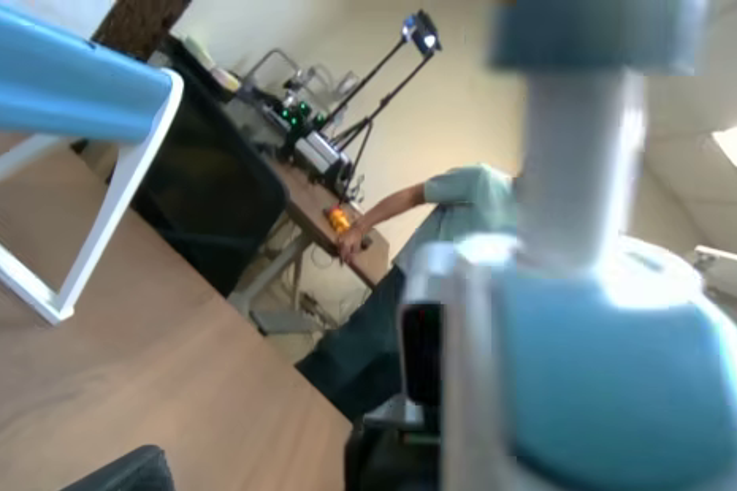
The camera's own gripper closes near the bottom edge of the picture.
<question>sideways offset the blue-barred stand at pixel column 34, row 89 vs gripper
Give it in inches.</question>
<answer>left: 10.4</answer>
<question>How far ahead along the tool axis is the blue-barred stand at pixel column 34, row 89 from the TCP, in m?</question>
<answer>0.273</answer>
